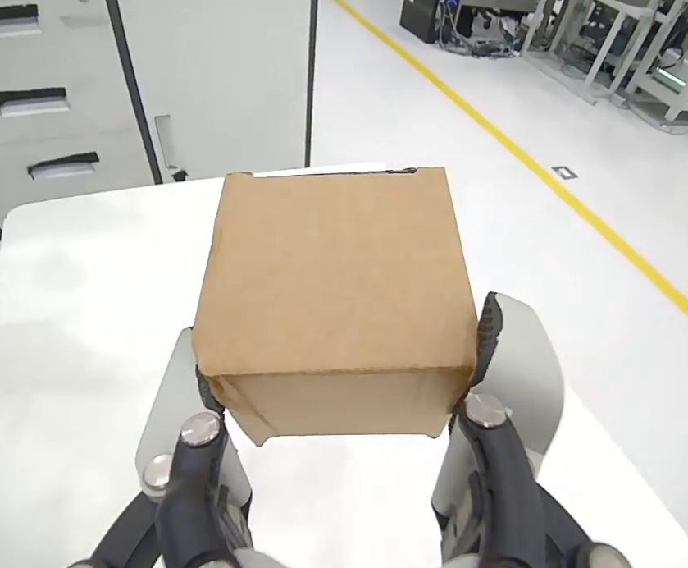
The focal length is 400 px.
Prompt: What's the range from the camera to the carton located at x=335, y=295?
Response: approx. 0.106 m

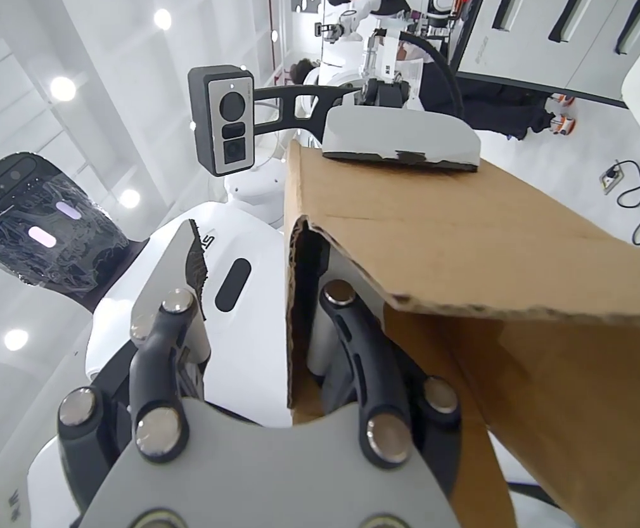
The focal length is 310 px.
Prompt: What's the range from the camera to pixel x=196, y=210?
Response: approx. 0.411 m

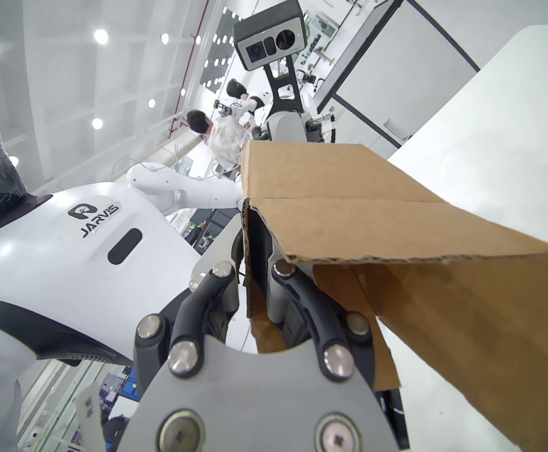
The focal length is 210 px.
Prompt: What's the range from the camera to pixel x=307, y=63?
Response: approx. 5.177 m

